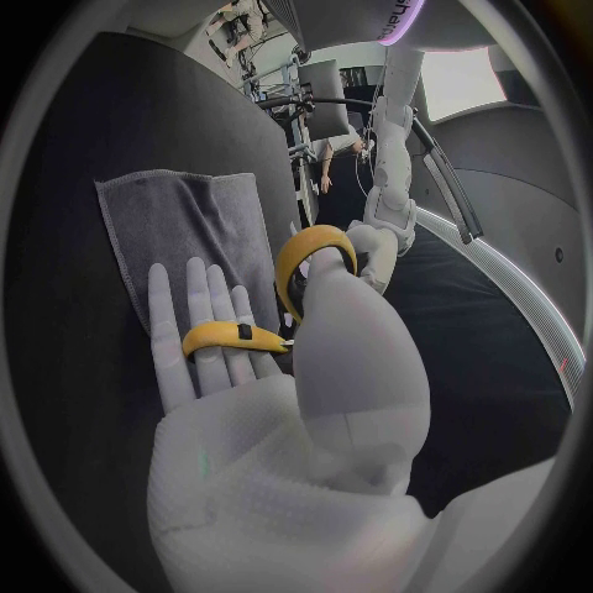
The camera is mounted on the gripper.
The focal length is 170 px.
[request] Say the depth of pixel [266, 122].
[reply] Close to 39.8 centimeters.
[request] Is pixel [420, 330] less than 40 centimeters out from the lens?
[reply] nope
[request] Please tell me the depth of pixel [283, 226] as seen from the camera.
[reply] That's 50.3 centimeters.
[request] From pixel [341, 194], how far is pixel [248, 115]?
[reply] Approximately 205.6 centimeters.
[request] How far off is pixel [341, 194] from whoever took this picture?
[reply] 206.0 centimeters.
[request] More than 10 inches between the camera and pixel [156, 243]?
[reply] nope
